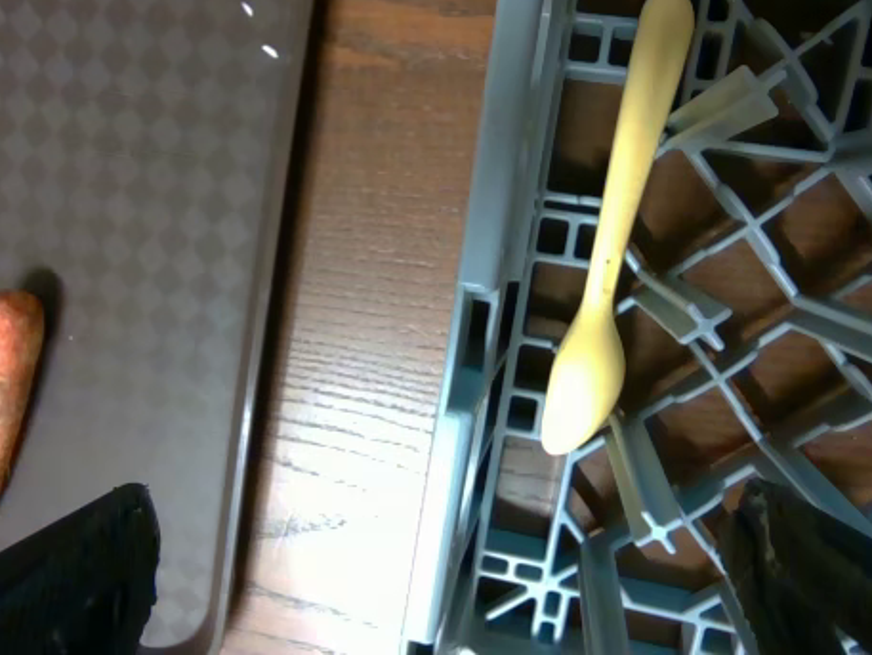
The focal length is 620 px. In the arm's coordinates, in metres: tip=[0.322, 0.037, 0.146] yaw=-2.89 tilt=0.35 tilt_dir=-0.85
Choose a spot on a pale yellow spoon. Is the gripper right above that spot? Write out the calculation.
Pale yellow spoon: at (588, 361)
Where the gripper would land: (471, 424)
Error right in the picture ≈ 0.033 m
Error up in the picture ≈ 0.003 m
Picture right, in the arm's axes = (cos(yaw), sin(yaw)) = (cos(-2.89), sin(-2.89)) = (-0.969, -0.249)
Picture up, in the arm's axes = (-sin(yaw), cos(yaw)) = (0.249, -0.969)
Move = error right × picture right + error up × picture up = 0.033 × (-0.969, -0.249) + 0.003 × (0.249, -0.969) = (-0.031, -0.011) m
Goal = tip + move = (0.322, 0.037) + (-0.031, -0.011) = (0.291, 0.026) m
Distance to move = √((-0.031)² + (-0.011)²) = 0.033 m
Lined up (within 0.02 m)? 0.033 ≥ 0.02, so no
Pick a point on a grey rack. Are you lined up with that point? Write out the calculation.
Grey rack: at (802, 98)
Where the gripper would land: (471, 424)
Error right in the picture ≈ 0.098 m
Error up in the picture ≈ 0.089 m
Picture right, in the arm's axes = (cos(yaw), sin(yaw)) = (cos(-2.89), sin(-2.89)) = (-0.969, -0.249)
Picture up, in the arm's axes = (-sin(yaw), cos(yaw)) = (0.249, -0.969)
Move = error right × picture right + error up × picture up = 0.098 × (-0.969, -0.249) + 0.089 × (0.249, -0.969) = (-0.073, -0.111) m
Goal = tip + move = (0.322, 0.037) + (-0.073, -0.111) = (0.249, -0.074) m
Distance to move = √((-0.073)² + (-0.111)²) = 0.133 m
Lined up (within 0.02 m)? 0.133 ≥ 0.02, so no
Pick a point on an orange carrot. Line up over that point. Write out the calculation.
Orange carrot: at (8, 323)
Where the gripper would land: (471, 424)
Error right in the picture ≈ -0.202 m
Error up in the picture ≈ 0.009 m
Picture right, in the arm's axes = (cos(yaw), sin(yaw)) = (cos(-2.89), sin(-2.89)) = (-0.969, -0.249)
Picture up, in the arm's axes = (-sin(yaw), cos(yaw)) = (0.249, -0.969)
Move = error right × picture right + error up × picture up = -0.202 × (-0.969, -0.249) + 0.009 × (0.249, -0.969) = (0.198, 0.042) m
Goal = tip + move = (0.322, 0.037) + (0.198, 0.042) = (0.520, 0.079) m
Distance to move = √(0.198² + 0.042²) = 0.202 m
Lined up before the move (within 0.02 m)? 0.202 ≥ 0.02, so no
